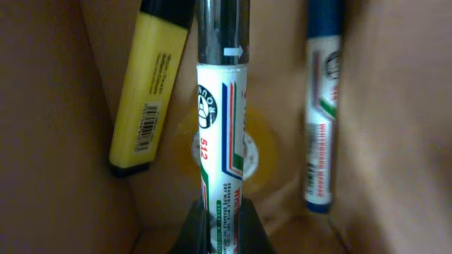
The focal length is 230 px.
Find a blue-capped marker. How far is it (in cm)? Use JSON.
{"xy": [321, 121], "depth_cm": 12.4}
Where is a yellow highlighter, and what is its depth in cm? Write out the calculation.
Location: (145, 99)
Opposite edges: (123, 80), (171, 92)
Size in pixels = sqrt((171 - 123)^2 + (92 - 80)^2) = 49 px
Physical size: about 2.5 cm
Depth = focal length * physical size / size in pixels = 230 * 2.5 / 49 = 11.7 cm
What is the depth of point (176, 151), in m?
0.14
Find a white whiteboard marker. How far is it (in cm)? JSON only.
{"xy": [220, 127], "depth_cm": 6.7}
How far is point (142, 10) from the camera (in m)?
0.10
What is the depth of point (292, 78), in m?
0.13
